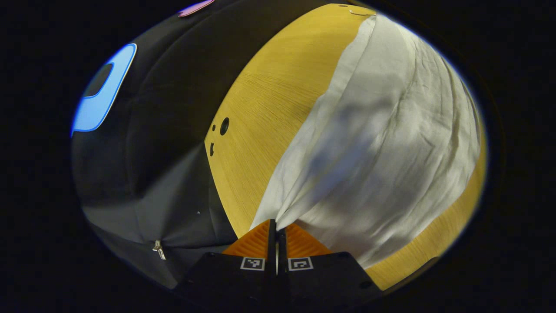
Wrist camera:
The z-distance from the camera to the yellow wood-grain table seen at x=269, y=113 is 0.226 meters.
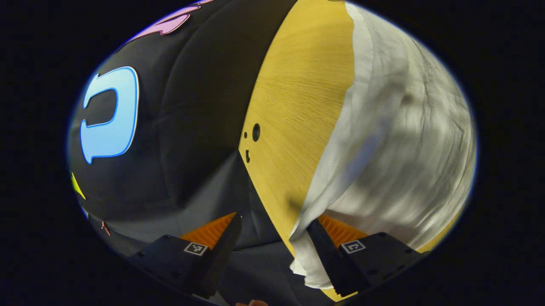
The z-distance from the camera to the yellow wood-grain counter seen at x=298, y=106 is 0.217 meters.
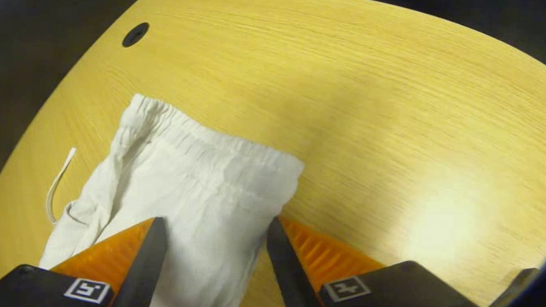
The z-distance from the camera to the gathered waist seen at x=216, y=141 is 0.171 meters.
